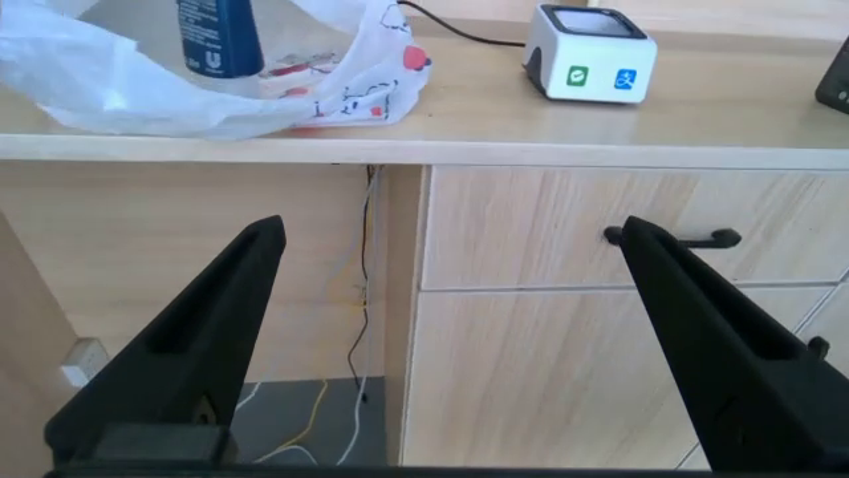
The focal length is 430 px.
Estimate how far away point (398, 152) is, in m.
0.32
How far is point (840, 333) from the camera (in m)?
0.56
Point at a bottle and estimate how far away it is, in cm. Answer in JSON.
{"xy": [222, 51], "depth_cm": 32.0}
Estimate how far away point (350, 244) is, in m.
0.89
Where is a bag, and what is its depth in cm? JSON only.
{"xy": [113, 84], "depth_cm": 22.8}
